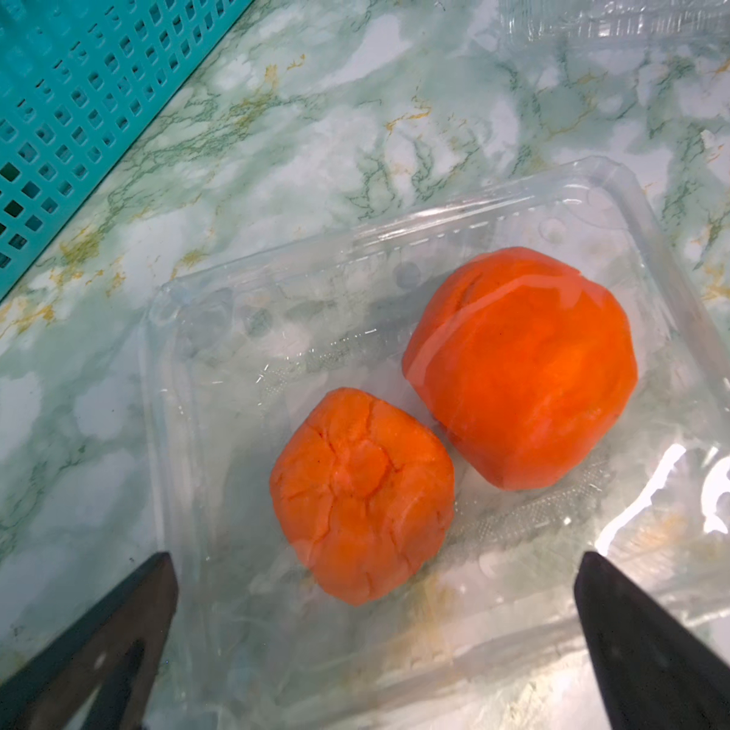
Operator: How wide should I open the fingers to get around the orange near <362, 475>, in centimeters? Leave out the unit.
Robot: 5.9
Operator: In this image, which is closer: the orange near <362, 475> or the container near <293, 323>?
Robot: orange
